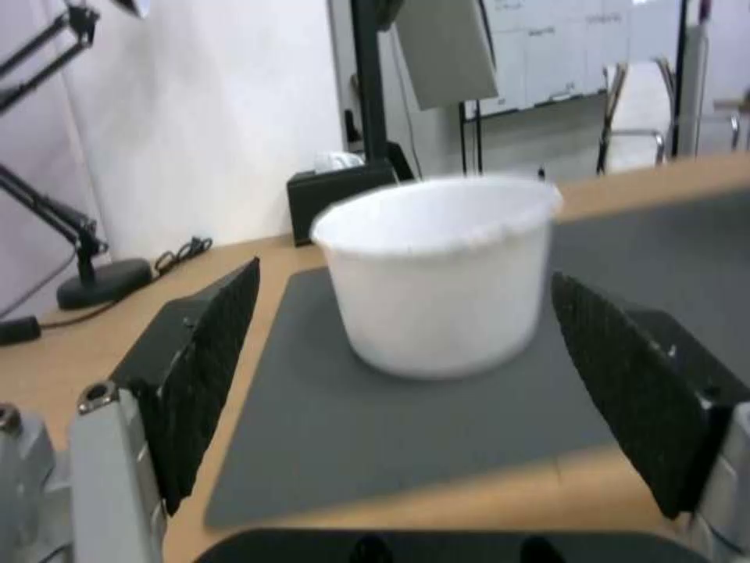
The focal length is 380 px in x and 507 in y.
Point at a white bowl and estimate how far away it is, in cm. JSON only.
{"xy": [436, 260], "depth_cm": 26.4}
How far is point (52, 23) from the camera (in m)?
0.587
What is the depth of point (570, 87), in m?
2.830
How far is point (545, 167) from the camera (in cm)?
313.8
